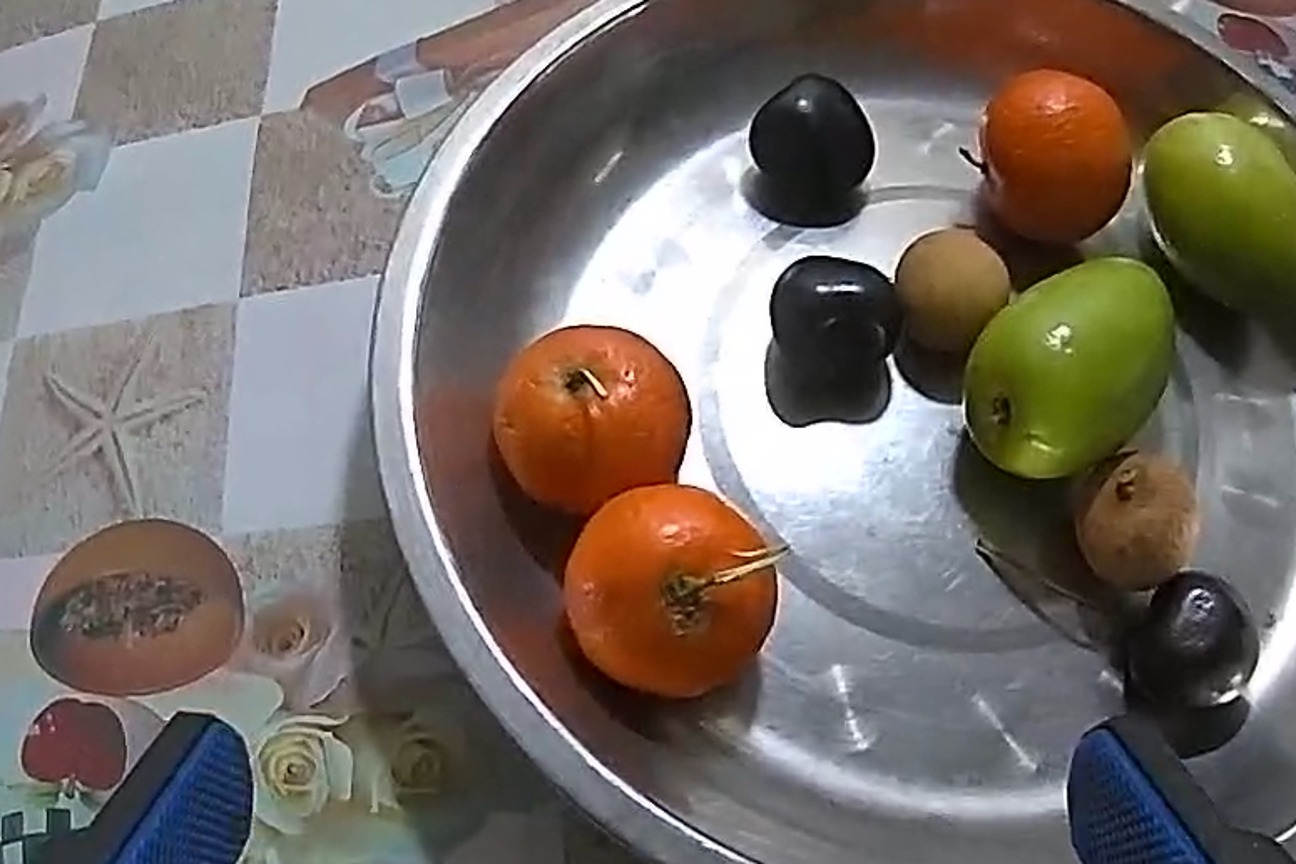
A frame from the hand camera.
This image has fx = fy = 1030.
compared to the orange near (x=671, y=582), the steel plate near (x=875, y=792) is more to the right in this shot.
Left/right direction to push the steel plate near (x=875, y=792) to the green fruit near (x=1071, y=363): right.
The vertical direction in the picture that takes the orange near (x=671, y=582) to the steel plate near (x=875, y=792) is down.
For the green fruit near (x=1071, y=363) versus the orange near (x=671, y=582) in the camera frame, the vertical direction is up.
